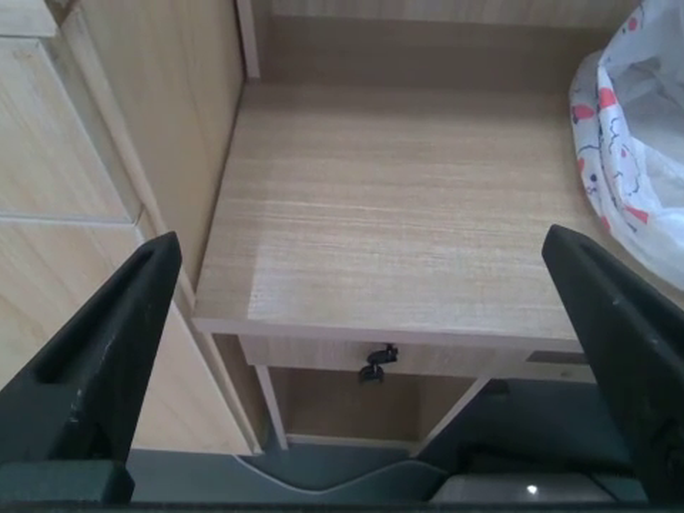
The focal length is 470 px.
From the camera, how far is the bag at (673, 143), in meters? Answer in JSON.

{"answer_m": 0.537}

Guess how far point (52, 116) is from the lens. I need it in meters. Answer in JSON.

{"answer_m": 0.223}

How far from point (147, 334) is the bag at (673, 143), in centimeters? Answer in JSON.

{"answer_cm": 61.2}

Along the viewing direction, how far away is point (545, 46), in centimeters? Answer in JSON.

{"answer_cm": 64.3}

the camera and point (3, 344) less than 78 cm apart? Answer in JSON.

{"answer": true}

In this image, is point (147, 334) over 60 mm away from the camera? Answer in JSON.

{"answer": true}

